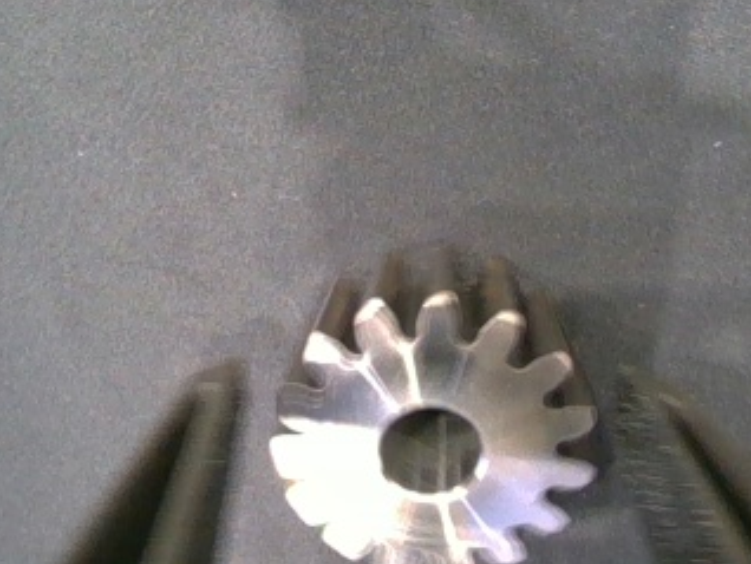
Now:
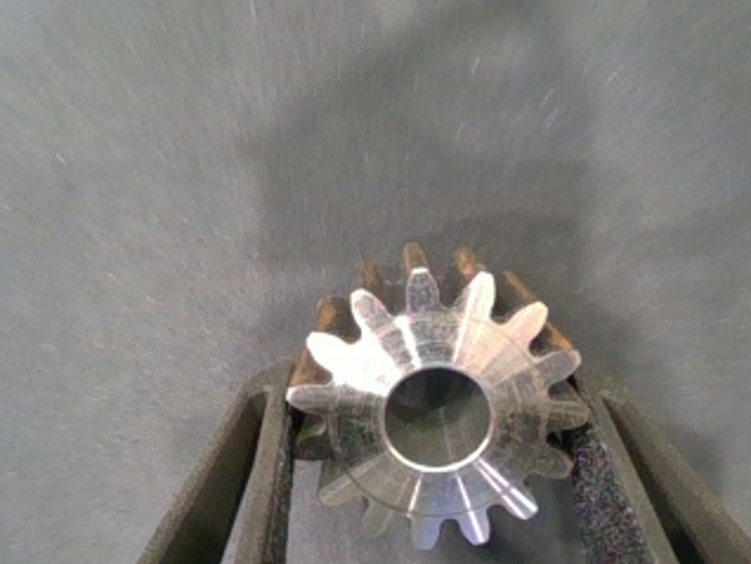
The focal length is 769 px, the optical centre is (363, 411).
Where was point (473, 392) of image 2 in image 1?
moved
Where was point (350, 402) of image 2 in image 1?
moved
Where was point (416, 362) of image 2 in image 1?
moved
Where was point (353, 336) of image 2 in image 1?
moved
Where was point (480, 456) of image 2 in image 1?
moved
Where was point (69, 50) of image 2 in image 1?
out of view
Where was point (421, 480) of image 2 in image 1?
moved
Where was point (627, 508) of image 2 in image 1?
on the gripper
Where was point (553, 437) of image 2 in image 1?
on the gripper
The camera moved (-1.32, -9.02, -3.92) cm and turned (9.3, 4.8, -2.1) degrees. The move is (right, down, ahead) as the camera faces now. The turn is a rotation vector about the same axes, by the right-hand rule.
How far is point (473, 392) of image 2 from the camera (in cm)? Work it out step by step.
In image 1: it moved, so can't triangulate
Estimated depth ≈ 11.0 cm
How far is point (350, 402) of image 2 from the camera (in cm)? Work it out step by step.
In image 1: it moved, so can't triangulate
Estimated depth ≈ 11.0 cm
